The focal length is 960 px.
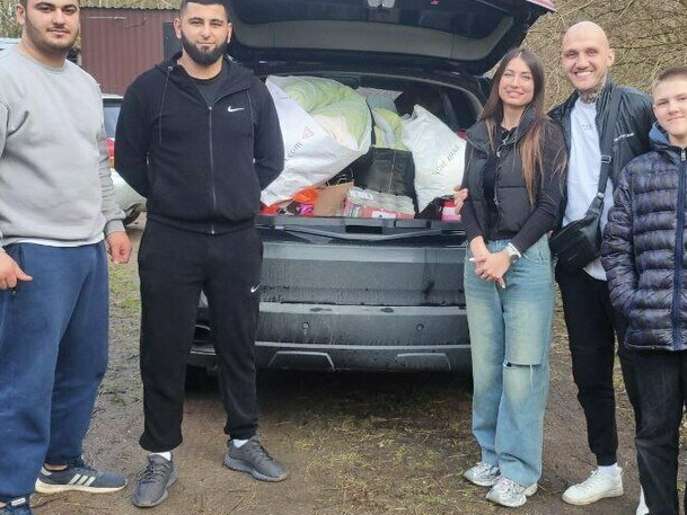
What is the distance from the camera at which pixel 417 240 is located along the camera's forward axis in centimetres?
419

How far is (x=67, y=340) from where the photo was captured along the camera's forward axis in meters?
3.58

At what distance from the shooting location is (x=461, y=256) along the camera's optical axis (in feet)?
13.5

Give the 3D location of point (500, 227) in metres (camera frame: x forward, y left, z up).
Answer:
(3.57, -0.59, 0.12)

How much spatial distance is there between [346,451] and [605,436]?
1171 mm

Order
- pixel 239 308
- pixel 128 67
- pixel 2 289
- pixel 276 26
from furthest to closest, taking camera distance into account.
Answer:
1. pixel 128 67
2. pixel 276 26
3. pixel 239 308
4. pixel 2 289

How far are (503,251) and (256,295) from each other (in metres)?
1.02

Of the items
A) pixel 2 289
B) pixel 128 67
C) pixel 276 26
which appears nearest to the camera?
pixel 2 289

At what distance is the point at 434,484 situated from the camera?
12.7 feet

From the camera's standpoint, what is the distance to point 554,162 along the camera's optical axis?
11.4 ft

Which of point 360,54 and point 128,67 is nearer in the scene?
point 360,54

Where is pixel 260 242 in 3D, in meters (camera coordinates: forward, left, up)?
(3.86, 0.33, 0.06)

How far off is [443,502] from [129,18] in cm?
1905

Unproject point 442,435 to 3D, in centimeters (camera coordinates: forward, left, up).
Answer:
(446, -47, -83)

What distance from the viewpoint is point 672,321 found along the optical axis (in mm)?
3017

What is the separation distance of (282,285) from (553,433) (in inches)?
60.1

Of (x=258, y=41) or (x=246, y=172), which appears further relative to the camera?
(x=258, y=41)

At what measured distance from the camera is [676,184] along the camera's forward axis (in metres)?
3.04

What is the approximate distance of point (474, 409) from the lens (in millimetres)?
3871

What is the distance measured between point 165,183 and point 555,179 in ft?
4.78

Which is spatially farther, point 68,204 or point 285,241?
point 285,241

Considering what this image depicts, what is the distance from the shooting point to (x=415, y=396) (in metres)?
5.04

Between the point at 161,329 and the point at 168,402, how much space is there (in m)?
0.30
